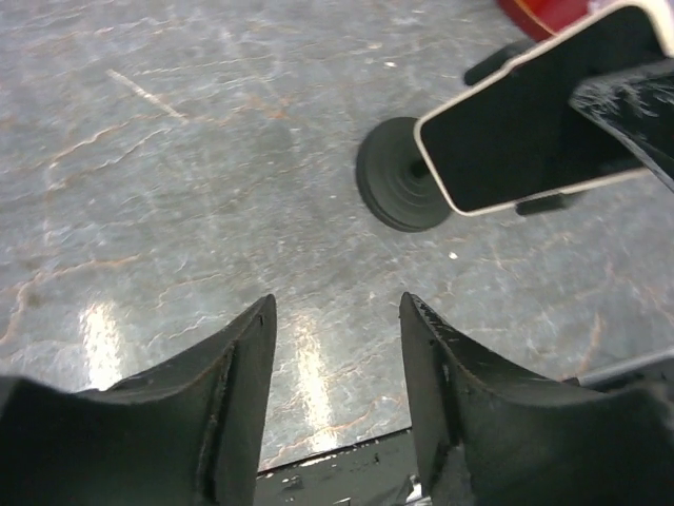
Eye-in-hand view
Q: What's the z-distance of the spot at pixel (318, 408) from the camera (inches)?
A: 13.8
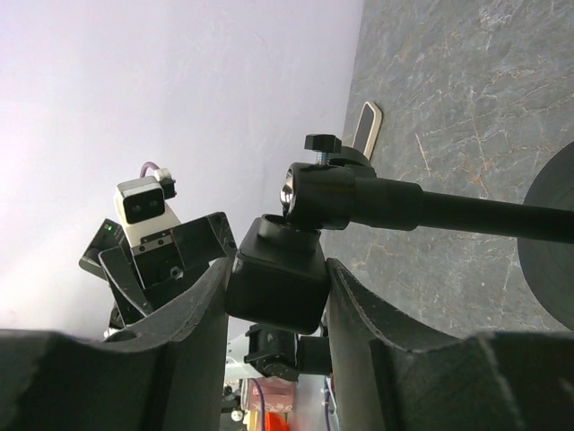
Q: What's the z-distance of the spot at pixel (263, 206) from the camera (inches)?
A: 33.3
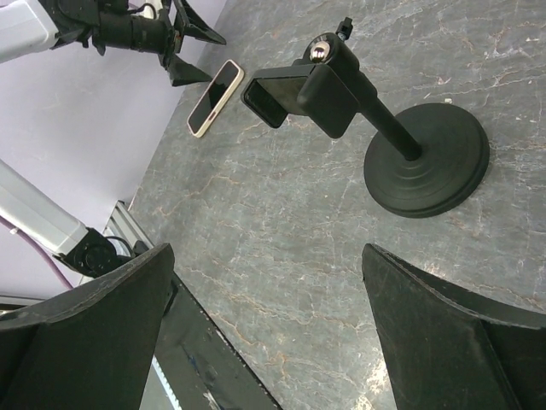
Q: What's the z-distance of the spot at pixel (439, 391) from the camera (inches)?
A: 3.3
